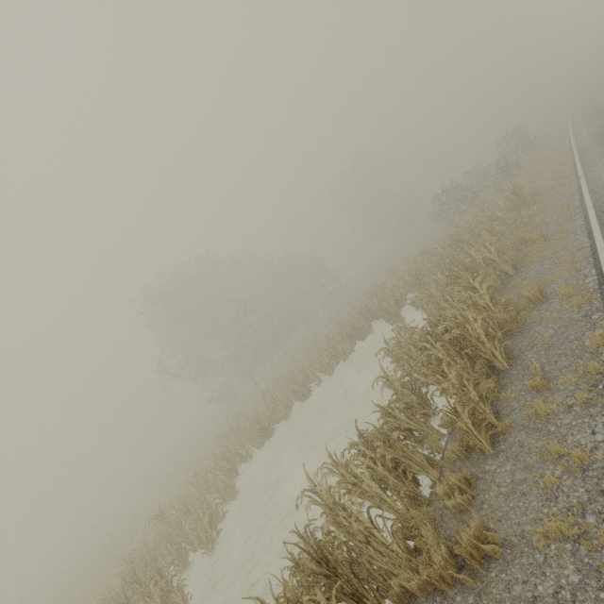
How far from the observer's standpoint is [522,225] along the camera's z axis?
47.0 ft

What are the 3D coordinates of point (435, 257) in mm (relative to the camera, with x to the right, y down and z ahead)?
(8042, -2700, 18188)

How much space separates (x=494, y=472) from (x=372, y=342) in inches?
569

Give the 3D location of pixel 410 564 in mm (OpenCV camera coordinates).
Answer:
(1691, 4114, 4727)

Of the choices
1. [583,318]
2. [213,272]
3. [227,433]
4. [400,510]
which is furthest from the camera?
[213,272]

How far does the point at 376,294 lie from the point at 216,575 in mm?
17847

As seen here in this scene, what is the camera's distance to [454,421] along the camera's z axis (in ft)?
18.4

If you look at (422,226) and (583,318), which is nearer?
(583,318)

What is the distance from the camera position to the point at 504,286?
10.8 meters

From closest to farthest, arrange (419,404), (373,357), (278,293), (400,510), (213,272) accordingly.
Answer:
(400,510), (419,404), (373,357), (213,272), (278,293)

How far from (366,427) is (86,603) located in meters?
18.8

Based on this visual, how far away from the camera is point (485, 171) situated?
32.2 meters

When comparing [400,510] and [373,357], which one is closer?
[400,510]

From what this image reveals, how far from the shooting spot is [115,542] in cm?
2283

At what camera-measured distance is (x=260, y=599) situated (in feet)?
13.5

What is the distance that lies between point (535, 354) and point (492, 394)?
1429 millimetres

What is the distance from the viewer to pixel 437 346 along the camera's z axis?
7508 millimetres

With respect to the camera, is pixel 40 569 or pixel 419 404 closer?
pixel 419 404

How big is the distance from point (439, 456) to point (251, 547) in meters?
7.68

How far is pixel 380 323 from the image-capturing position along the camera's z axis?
21.3 meters

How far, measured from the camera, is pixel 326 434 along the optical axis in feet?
44.9
